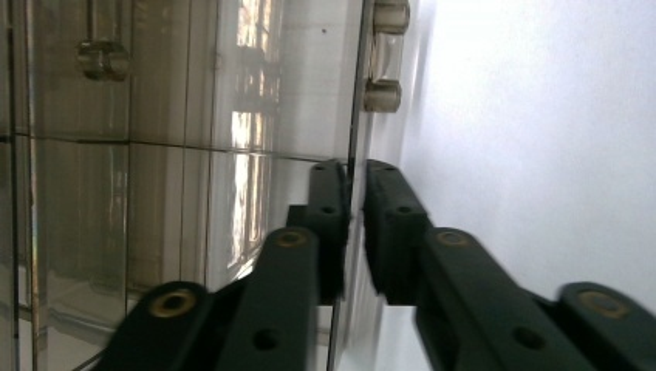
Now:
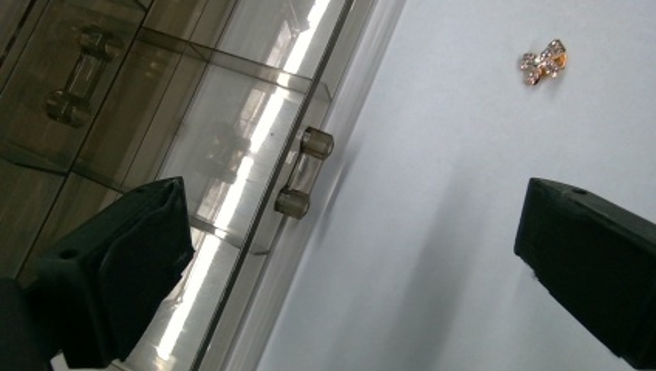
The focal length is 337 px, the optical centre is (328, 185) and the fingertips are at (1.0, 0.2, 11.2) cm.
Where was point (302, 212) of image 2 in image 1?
[396, 102]
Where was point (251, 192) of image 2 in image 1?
[321, 104]
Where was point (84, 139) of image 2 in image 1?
[130, 95]
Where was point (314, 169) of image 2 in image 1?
[397, 48]
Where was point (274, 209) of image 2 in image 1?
[363, 109]
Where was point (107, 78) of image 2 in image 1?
[127, 3]
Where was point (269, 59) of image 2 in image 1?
out of view
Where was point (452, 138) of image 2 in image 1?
out of view
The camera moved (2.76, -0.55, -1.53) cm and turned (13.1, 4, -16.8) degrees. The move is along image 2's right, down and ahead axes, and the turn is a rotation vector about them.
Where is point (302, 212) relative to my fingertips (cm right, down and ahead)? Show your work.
In image 1: (396, 102)
Lens distortion: small
With the camera's turn undone = (396, 102) rotated by (-13.1, -4, 16.8) degrees = (380, 199)
Parallax in x = 380 - 302 = 78 px
Pixels from centre = 380 - 328 = 52 px
Depth = (focal length × move right - pixels from centre × move ahead) / parallax = (337 × 2.76 - 52 × (-1.53)) / 78 = (930.12 - (-79.56)) / 78 = 1009.68 / 78 = 12.9 cm
Right of the camera = (x - centre x) × depth / focal length = (302 - 328) × 12.9 / 337 = -1.0 cm
Down from the camera = (y - centre y) × depth / focal length = (212 - 185) × 12.9 / 337 = 1.0 cm
Offset = (right, down, depth) - fingertips = (-1.0, 1.0, 12.9) - (1.0, 0.2, 11.2) = (-2.0, 0.8, 1.7) cm
If I closed now, would that point be between the fingertips? maybe
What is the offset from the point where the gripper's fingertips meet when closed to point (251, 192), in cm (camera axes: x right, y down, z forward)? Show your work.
In image 1: (321, 104)
Lens distortion: small
With the camera's turn undone = (321, 104) rotated by (-13.1, -4, 16.8) degrees = (310, 179)
Parallax in x = 310 - 251 = 59 px
Pixels from centre = 310 - 328 = -18 px
Depth = (focal length × move right - pixels from centre × move ahead) / parallax = (337 × 2.76 - (-18) × (-1.53)) / 59 = (930.12 - 27.54) / 59 = 902.58 / 59 = 15.3 cm
Right of the camera = (x - centre x) × depth / focal length = (251 - 328) × 15.3 / 337 = -3.5 cm
Down from the camera = (y - centre y) × depth / focal length = (192 - 185) × 15.3 / 337 = 0.3 cm
Offset = (right, down, depth) - fingertips = (-3.5, 0.3, 15.3) - (1.0, 0.2, 11.2) = (-4.5, 0.1, 4.1) cm
If I closed now, would that point be between the fingertips? no
